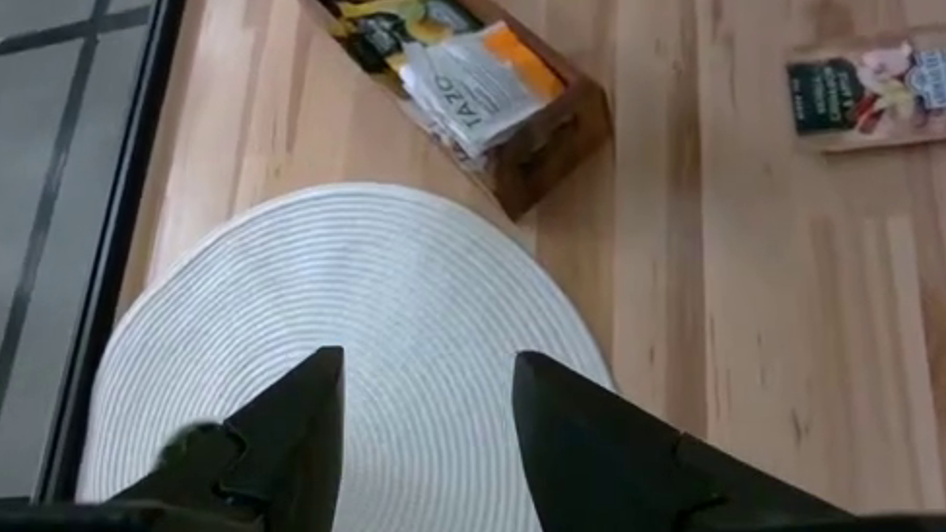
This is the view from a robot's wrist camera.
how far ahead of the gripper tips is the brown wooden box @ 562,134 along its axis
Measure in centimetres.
Close to 24.7 centimetres.
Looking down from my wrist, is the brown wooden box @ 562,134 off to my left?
No
